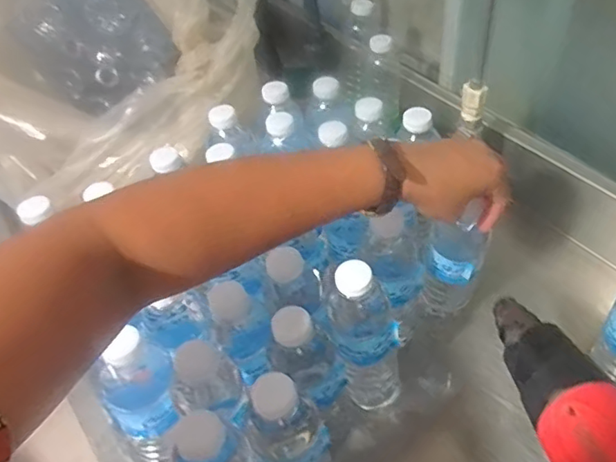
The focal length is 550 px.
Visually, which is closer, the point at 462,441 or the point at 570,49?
the point at 462,441

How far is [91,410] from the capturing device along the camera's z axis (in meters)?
0.602

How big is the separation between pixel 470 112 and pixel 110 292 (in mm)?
463

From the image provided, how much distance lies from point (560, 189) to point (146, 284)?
22.84 inches

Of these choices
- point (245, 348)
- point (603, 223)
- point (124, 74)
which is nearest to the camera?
point (245, 348)

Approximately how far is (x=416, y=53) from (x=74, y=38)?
0.569 meters

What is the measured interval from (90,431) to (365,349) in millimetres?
308

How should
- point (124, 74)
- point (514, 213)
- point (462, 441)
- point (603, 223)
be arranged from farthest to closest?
point (124, 74)
point (514, 213)
point (603, 223)
point (462, 441)

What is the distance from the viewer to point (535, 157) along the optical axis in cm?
72.5

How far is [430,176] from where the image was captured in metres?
0.402

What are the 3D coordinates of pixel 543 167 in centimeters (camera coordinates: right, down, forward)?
(31.9, -8.6, 72.2)

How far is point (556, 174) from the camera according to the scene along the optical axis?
71.0 cm

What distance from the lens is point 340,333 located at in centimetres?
51.1

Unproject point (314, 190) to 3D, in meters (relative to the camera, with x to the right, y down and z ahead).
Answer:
(0.005, -0.027, 0.361)

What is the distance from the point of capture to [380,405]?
59.6 centimetres

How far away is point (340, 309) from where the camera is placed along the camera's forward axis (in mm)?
522

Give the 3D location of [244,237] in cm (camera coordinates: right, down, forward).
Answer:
(-4.0, 0.4, 35.2)

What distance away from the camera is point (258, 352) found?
490mm

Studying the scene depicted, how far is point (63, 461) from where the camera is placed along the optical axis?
1450 millimetres

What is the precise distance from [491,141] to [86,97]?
0.654 meters

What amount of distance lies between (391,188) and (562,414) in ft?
0.617

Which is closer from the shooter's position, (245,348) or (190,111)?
(245,348)

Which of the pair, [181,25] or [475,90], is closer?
[475,90]
